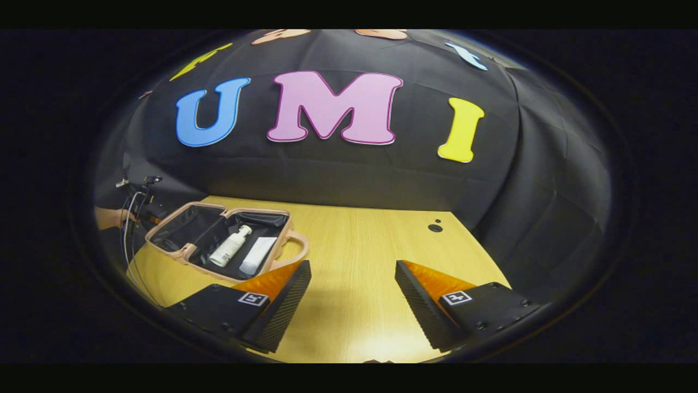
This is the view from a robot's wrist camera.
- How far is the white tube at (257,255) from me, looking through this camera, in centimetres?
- about 34.8 cm
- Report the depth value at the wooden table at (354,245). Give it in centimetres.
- about 44.0 cm
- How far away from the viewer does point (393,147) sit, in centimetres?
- about 44.6 cm
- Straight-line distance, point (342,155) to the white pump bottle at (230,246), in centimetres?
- about 43.1 cm
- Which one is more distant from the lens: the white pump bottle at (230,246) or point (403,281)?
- the white pump bottle at (230,246)
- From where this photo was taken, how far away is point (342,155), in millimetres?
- about 466 mm
